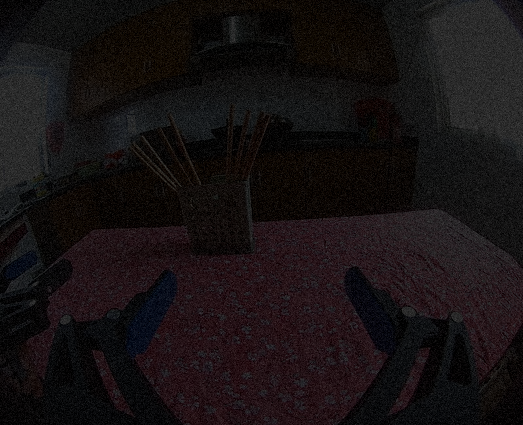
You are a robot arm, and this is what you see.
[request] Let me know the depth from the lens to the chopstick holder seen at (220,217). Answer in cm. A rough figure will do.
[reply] About 36 cm
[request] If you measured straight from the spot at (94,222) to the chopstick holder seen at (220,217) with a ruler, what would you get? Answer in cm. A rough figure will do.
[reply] About 179 cm
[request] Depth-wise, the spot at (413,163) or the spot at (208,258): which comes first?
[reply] The spot at (208,258)
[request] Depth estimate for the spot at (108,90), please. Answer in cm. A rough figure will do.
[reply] About 125 cm
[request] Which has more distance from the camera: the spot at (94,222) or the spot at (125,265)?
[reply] The spot at (94,222)
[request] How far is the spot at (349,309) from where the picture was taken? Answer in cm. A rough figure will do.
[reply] About 23 cm
